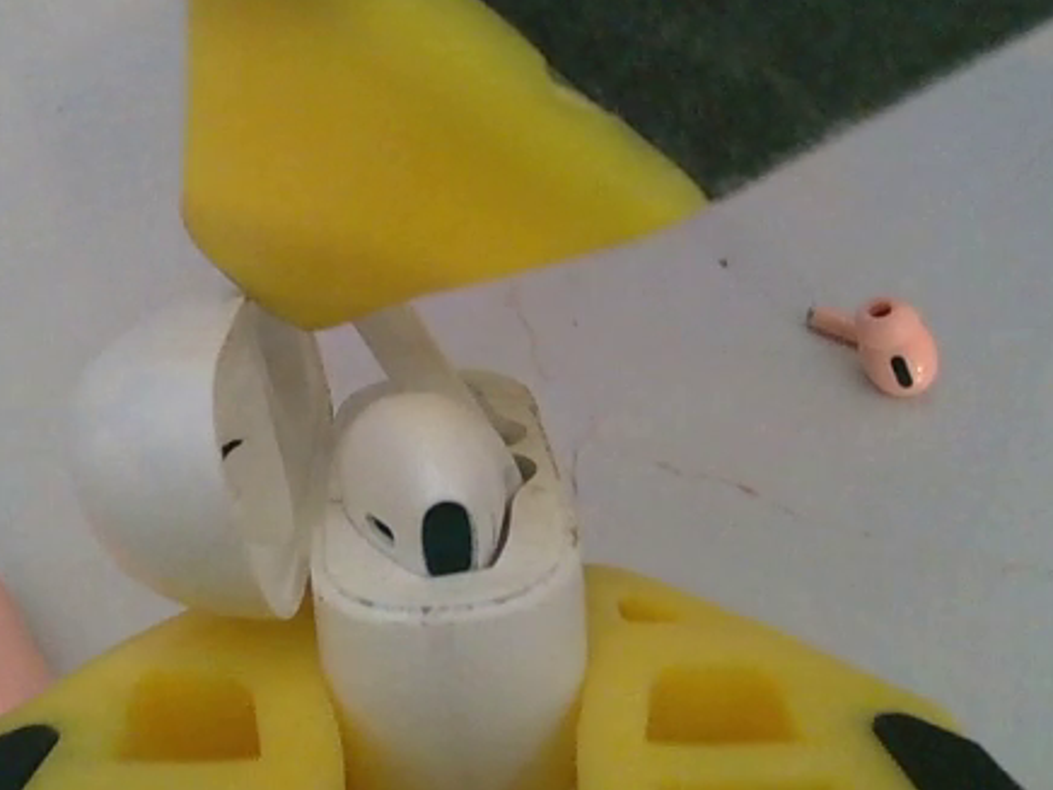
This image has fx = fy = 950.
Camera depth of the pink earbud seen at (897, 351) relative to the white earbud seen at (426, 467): farther.
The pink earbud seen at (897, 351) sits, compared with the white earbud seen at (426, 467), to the right in the photo.
